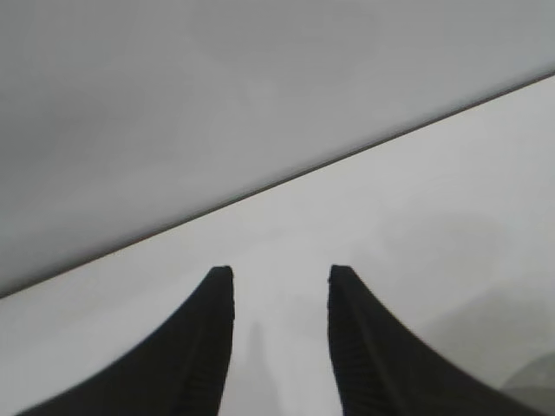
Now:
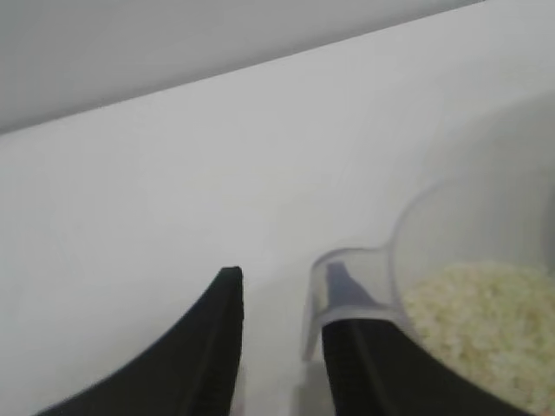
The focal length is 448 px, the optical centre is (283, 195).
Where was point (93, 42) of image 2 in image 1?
[40, 226]
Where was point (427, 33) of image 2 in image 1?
[387, 170]
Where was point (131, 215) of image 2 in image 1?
out of view
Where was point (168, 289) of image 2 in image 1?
out of view
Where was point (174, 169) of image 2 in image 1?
hidden
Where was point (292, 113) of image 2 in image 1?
[255, 301]
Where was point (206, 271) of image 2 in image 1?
out of view
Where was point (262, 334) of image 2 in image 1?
out of view
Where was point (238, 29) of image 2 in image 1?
[198, 180]
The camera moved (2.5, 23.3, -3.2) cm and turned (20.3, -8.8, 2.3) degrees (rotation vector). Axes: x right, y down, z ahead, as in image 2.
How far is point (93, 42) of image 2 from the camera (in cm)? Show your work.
In image 1: (40, 226)
Lens distortion: small
Without the rotation = (40, 226) rotated by (-20.3, 8.8, -2.3) degrees = (110, 398)
Shift in y = 398 - 42 = 356 px
Pixels from centre = 398 - 195 = 203 px
Depth = (focal length · move down - pixels from centre · move ahead) / shift = (448 · 23.3 - 203 · (-3.2)) / 356 = (10438.4 - (-649.6)) / 356 = 11088 / 356 = 31.1 cm
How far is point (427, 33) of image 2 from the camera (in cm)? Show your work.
In image 1: (387, 170)
Lens distortion: small
Without the rotation = (387, 170) rotated by (-20.3, 8.8, -2.3) degrees = (472, 330)
Shift in y = 330 - 33 = 297 px
Pixels from centre = 330 - 195 = 135 px
Depth = (focal length · move down - pixels from centre · move ahead) / shift = (448 · 23.3 - 135 · (-3.2)) / 297 = (10438.4 - (-432)) / 297 = 10870.4 / 297 = 36.6 cm
